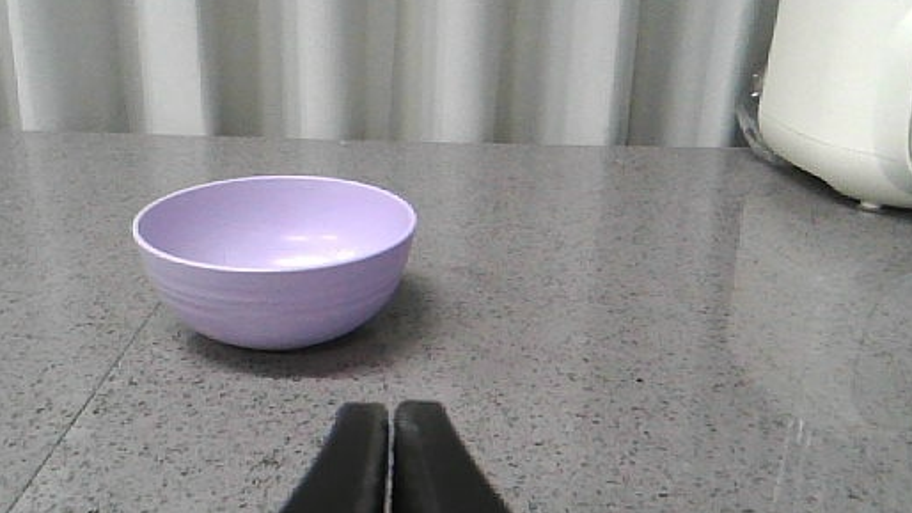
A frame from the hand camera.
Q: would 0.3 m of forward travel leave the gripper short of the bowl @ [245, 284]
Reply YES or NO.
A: NO
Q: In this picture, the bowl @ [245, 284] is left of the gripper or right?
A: To bring the tool in line with the bowl @ [245, 284], nudge it left.
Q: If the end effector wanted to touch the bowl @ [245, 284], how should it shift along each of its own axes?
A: The fingertips will meet the bowl @ [245, 284] after a gripper-frame move of 0.058 m to the left, 0.072 m down and 0.228 m forward.
